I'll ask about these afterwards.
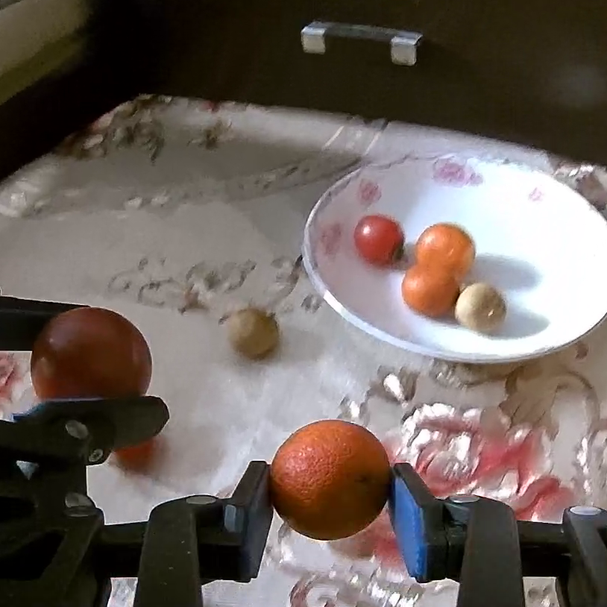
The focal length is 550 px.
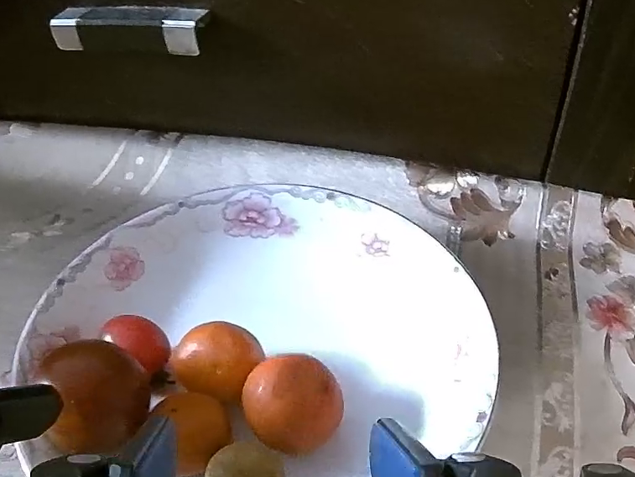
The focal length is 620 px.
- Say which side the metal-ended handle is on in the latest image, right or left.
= left
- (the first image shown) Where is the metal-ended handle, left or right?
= right
